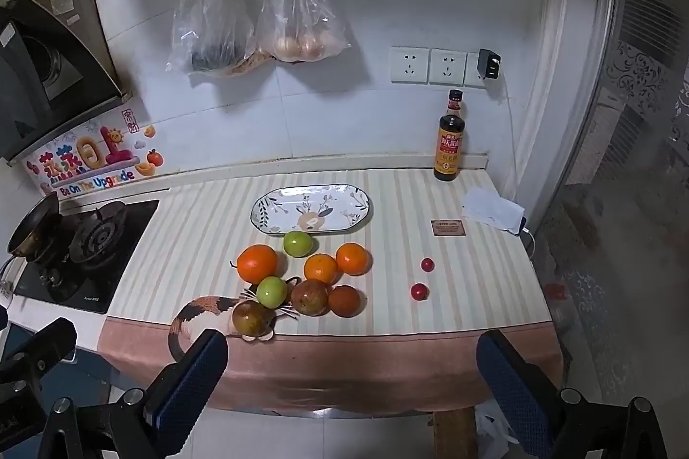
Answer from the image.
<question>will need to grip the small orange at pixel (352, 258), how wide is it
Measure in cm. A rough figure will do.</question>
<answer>Around 6 cm</answer>
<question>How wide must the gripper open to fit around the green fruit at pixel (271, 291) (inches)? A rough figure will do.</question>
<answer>Around 2 in</answer>
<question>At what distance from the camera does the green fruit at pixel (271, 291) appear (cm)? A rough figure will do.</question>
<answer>Around 54 cm</answer>
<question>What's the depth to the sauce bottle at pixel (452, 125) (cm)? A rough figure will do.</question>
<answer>Around 61 cm</answer>
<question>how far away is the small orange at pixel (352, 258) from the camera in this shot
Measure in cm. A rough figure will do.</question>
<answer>Around 57 cm</answer>
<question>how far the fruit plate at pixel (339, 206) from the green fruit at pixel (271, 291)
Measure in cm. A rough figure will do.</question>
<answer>Around 27 cm</answer>
